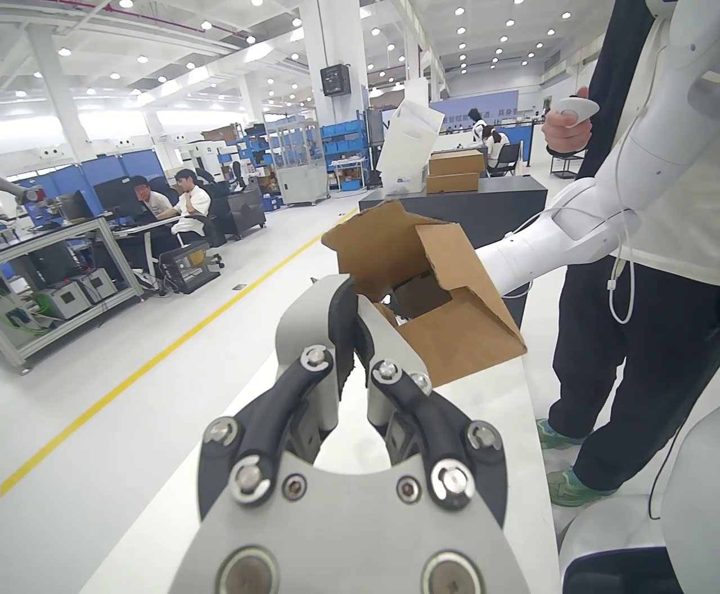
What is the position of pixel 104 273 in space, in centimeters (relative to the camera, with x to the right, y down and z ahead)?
(-235.5, -26.0, 244.4)

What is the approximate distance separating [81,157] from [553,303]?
7193mm

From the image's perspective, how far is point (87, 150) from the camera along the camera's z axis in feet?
14.624

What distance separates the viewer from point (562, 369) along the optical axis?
2.740 feet

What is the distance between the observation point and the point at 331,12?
503.8 centimetres

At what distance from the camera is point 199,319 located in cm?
228.1

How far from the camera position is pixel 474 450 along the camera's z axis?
0.067 meters

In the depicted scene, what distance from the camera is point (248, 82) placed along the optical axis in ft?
20.056

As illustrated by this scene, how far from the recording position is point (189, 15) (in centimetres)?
476.9

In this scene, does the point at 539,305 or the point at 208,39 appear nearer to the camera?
the point at 539,305

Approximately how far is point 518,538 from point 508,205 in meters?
1.036

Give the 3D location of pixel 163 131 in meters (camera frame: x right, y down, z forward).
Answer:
(-4.229, -3.812, 5.773)

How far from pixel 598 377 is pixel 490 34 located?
319.94 inches

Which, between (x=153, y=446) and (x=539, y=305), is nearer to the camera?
(x=153, y=446)

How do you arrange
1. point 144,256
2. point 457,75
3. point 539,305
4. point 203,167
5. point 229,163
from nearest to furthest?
point 539,305 → point 144,256 → point 203,167 → point 229,163 → point 457,75

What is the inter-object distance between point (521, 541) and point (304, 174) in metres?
6.175

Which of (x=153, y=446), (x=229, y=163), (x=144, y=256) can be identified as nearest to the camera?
(x=153, y=446)

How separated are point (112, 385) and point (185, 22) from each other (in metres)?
7.111

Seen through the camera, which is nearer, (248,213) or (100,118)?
(248,213)

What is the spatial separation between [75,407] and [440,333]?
2332 millimetres

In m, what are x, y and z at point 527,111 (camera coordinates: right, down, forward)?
(3.883, -4.167, 5.609)

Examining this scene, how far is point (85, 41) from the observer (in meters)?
4.052

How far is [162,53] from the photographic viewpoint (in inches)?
199.72
